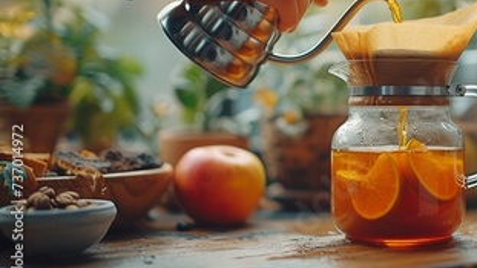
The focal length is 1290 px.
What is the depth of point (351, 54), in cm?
114.9
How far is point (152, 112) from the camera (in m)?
1.58
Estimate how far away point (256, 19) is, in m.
1.16
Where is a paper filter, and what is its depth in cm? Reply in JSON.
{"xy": [414, 35], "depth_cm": 112.5}
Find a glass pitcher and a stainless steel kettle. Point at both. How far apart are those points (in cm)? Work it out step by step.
Glass pitcher: at (404, 152), depth ≈ 111.5 cm
Stainless steel kettle: at (244, 28), depth ≈ 115.6 cm
Difference in the image plane ≈ 18.0 cm
Depth difference = 115.6 - 111.5 = 4.1 cm
Straight-line distance = sqrt(difference in the image plane^2 + depth difference^2) = sqrt(18.0^2 + 4.1^2) = 18.5 cm
